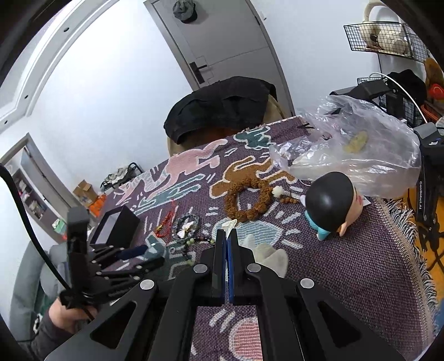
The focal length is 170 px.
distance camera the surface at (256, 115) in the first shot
60 centimeters
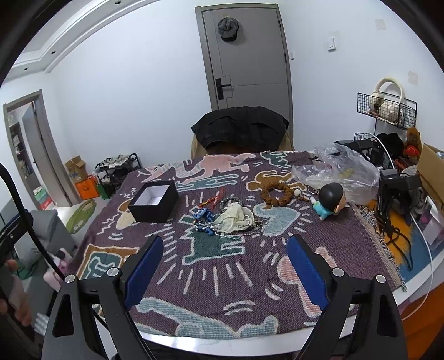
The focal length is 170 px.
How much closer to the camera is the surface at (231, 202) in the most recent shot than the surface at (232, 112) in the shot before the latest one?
16 centimeters
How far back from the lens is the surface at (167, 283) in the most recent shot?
28 centimeters
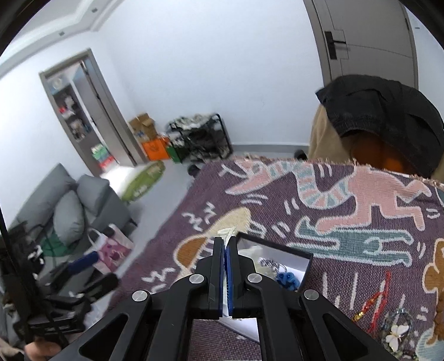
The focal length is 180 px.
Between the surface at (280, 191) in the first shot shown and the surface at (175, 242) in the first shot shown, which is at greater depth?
the surface at (175, 242) in the first shot shown
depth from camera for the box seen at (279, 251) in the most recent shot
21 centimeters
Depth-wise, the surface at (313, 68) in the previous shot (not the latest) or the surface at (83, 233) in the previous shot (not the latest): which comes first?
the surface at (313, 68) in the previous shot (not the latest)
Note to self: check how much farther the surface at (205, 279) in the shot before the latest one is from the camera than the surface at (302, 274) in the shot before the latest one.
19 centimeters
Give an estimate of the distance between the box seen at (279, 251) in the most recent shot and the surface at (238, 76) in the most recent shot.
159 centimeters
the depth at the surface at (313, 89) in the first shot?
95 centimeters
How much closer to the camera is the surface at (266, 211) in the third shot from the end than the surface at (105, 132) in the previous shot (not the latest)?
145 centimeters
